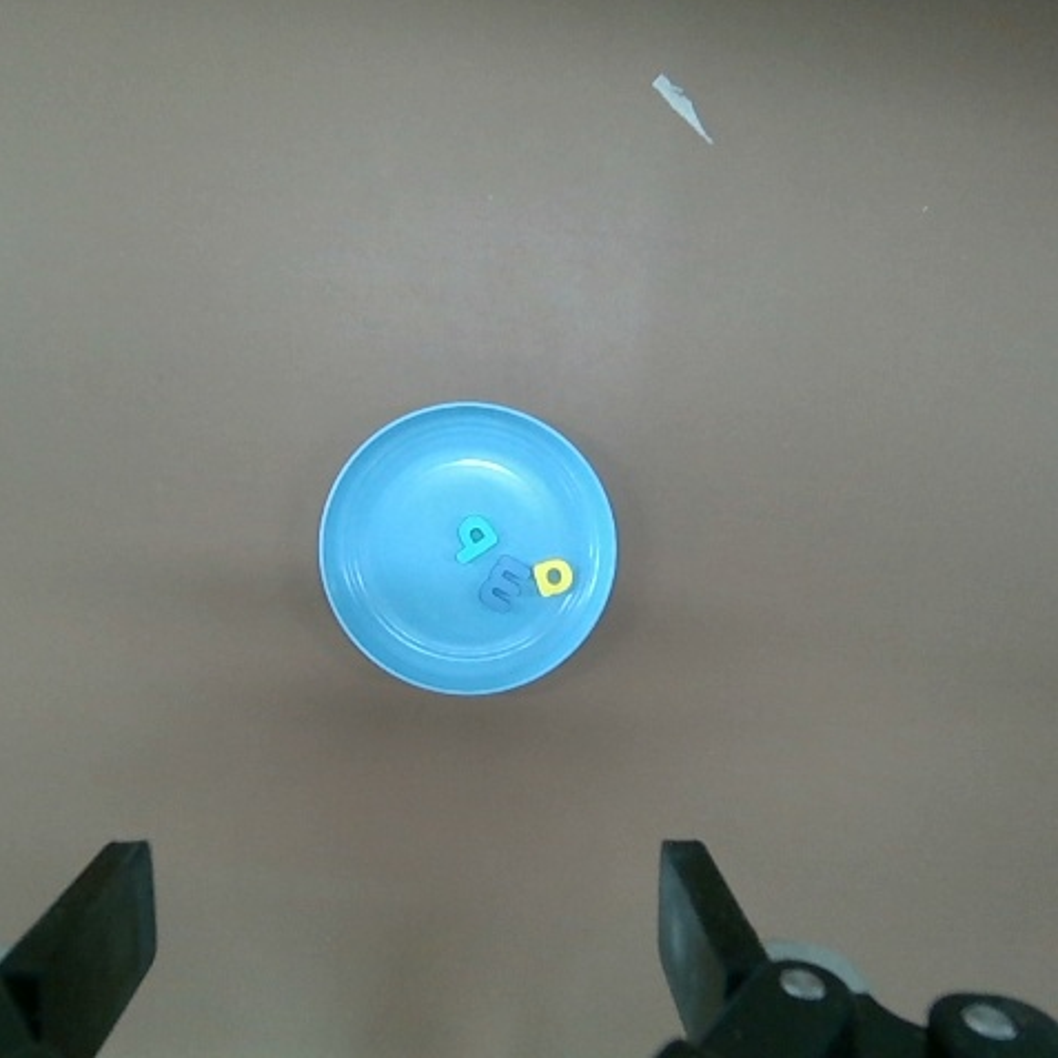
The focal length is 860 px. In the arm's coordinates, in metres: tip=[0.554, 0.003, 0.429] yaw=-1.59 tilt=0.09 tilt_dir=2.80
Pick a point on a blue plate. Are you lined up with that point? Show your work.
Blue plate: at (469, 520)
Going straight down, the gripper lands at: (466, 518)
Error right in the picture ~ 0.002 m
Error up in the picture ~ -0.001 m
Picture right, in the arm's axes = (cos(yaw), sin(yaw)) = (cos(-1.59), sin(-1.59)) = (-0.019, -1.000)
Picture up, in the arm's axes = (-sin(yaw), cos(yaw)) = (1.000, -0.019)
Move = error right * picture right + error up * picture up = 0.002 * (-0.019, -1.000) + (-0.001) * (1.000, -0.019) = (-0.001, -0.002) m
Target = tip + move = (0.554, 0.003) + (-0.001, -0.002) = (0.553, 0.001) m
Length of the move = sqrt((-0.001)**2 + (-0.002)**2) = 0.002 m
Lined up (within 0.02 m)? 0.002 < 0.02, so yes
